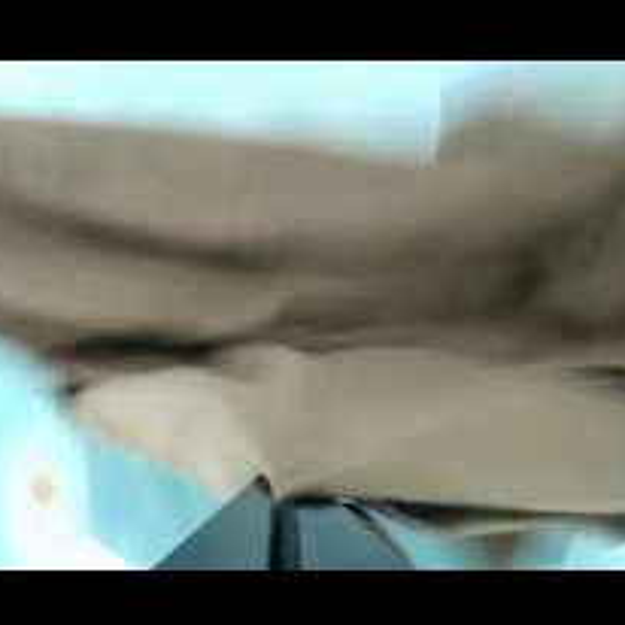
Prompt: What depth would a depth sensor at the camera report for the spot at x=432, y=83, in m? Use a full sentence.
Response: Along the camera's viewing axis, the spot at x=432, y=83 is 0.367 m out.

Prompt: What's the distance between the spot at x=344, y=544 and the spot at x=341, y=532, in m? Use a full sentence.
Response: The Euclidean distance from the spot at x=344, y=544 to the spot at x=341, y=532 measures 0.007 m.

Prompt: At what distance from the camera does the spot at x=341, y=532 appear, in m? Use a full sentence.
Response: Judging by eye, the spot at x=341, y=532 is 0.146 m from the camera.

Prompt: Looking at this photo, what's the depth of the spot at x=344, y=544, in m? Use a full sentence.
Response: Relative to the camera, the spot at x=344, y=544 sits at a depth of 0.140 m.

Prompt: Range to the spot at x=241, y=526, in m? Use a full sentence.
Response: From the lens, the spot at x=241, y=526 is about 0.148 m away.

